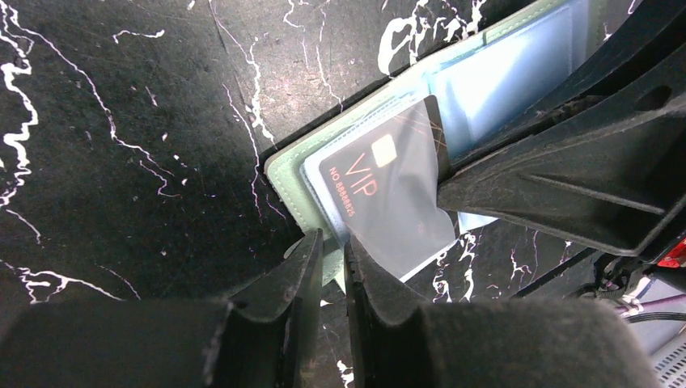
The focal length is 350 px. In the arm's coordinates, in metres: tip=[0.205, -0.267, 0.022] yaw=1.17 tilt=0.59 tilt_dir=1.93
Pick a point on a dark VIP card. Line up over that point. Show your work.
Dark VIP card: at (379, 173)
Where the gripper would land: (331, 238)
Offset right in the picture: about 0.021 m
Offset up in the picture: about 0.027 m
Picture right, in the arm's axes = (cos(yaw), sin(yaw)) = (cos(1.17), sin(1.17)) = (0.390, 0.921)
Picture up, in the arm's axes = (-sin(yaw), cos(yaw)) = (-0.921, 0.390)
Move = offset right * picture right + offset up * picture up = 0.021 * (0.390, 0.921) + 0.027 * (-0.921, 0.390) = (-0.017, 0.030) m
New position = tip + move = (0.205, -0.267) + (-0.017, 0.030) = (0.188, -0.237) m
Length of the move = sqrt((-0.017)^2 + 0.030^2) = 0.034 m
Lined up before the move (within 0.02 m)? 0.034 >= 0.02, so no
